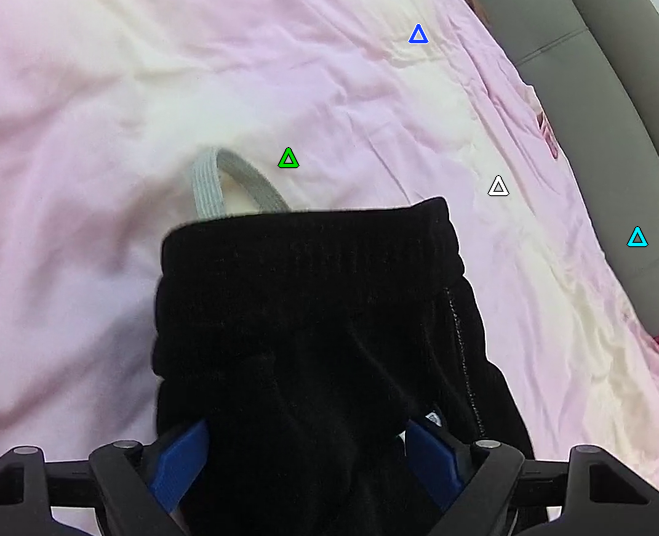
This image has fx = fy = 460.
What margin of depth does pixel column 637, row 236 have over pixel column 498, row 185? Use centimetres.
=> 44.6
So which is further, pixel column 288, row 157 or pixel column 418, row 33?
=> pixel column 418, row 33
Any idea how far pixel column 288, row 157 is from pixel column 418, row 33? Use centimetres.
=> 38.3
